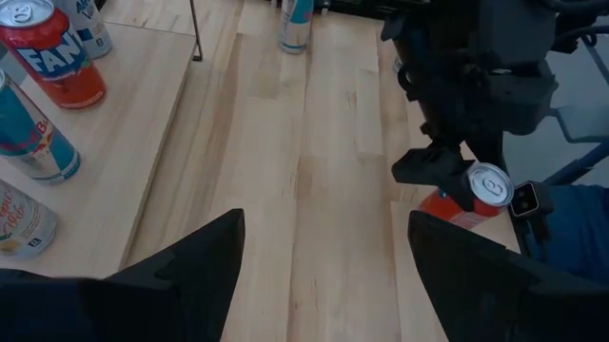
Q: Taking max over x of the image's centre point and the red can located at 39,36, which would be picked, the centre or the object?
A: the centre
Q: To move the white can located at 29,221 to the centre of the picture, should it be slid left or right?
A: right
